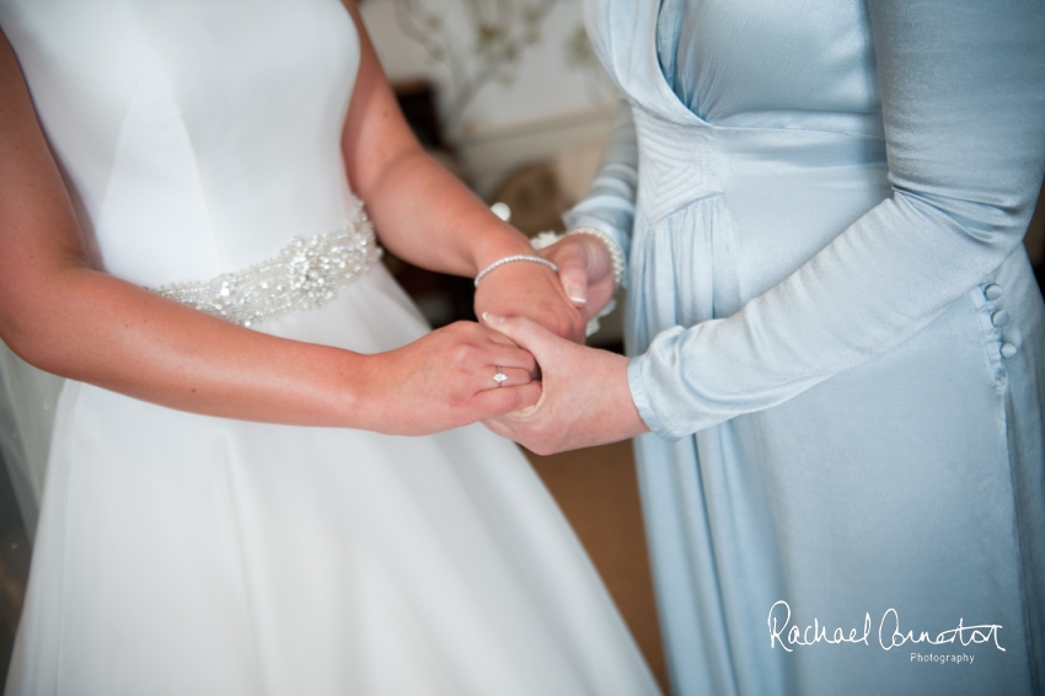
The real width of the beaded bridal belt seen at column 285, row 276 is roughly 40 millimeters.
At its longest, the pearl bracelet seen at column 594, row 233 measures roughly 65 millimeters.
